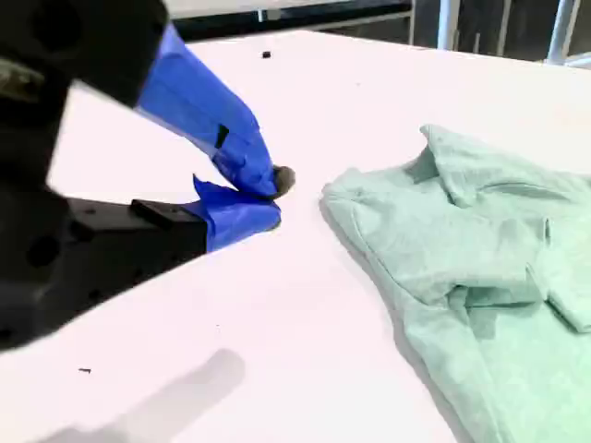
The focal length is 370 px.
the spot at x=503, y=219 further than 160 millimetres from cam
no
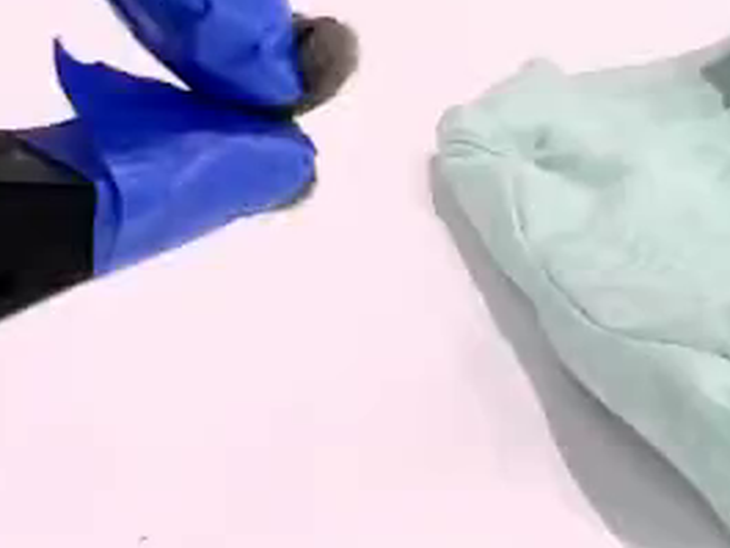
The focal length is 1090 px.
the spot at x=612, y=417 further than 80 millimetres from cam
yes
